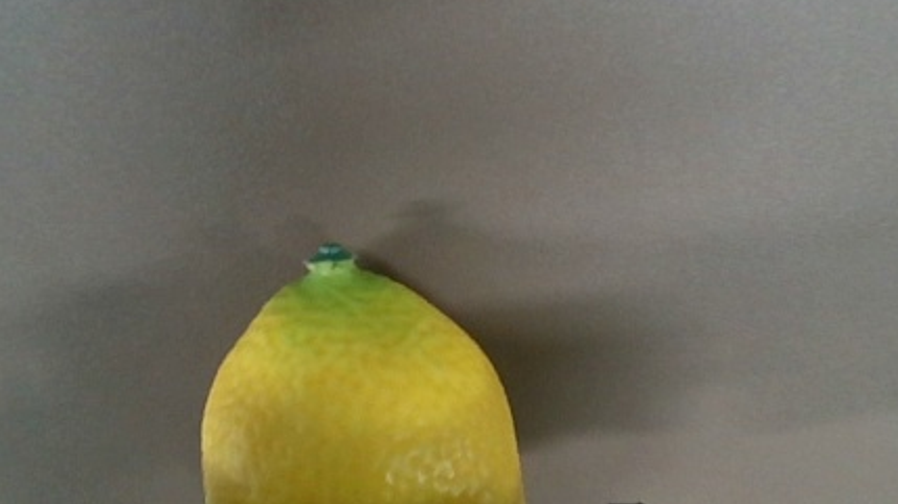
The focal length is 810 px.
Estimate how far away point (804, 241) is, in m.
0.163
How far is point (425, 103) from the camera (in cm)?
15.6
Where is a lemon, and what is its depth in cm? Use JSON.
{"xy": [365, 500], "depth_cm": 13.6}
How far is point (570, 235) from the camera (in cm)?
16.7
